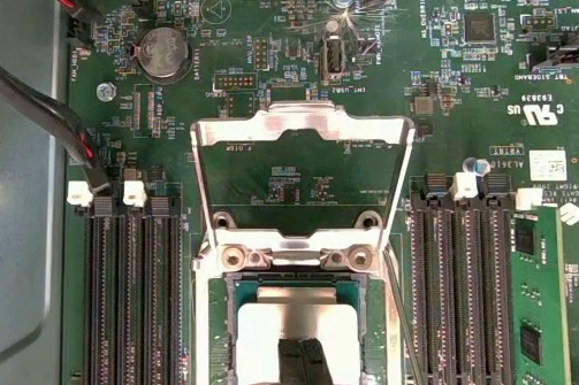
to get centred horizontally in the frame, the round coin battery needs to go right.
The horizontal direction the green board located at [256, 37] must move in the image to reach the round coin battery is left.
